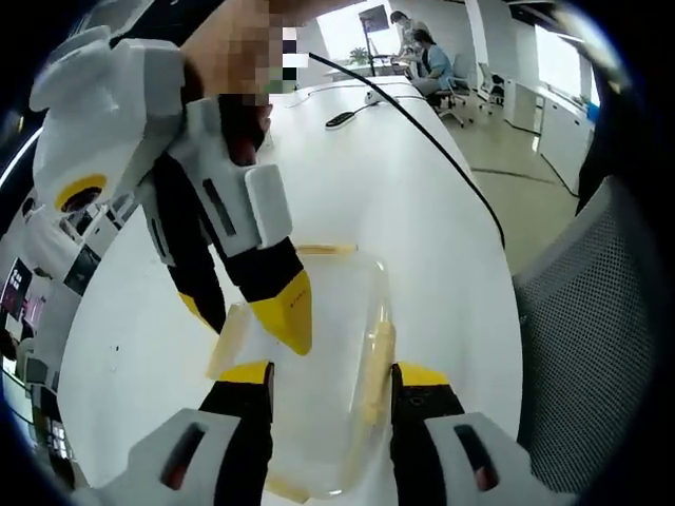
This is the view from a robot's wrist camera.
- the point at x=322, y=117 further from lens than the point at x=249, y=322
Reply YES or NO.
- YES.
- So how far away from us is the white table at x=423, y=232 in this picture? Roughly is fine.
- 25 cm.
- How far is the point at x=190, y=369 from me, looking through this camera? Roughly is fine.
- 21 cm.
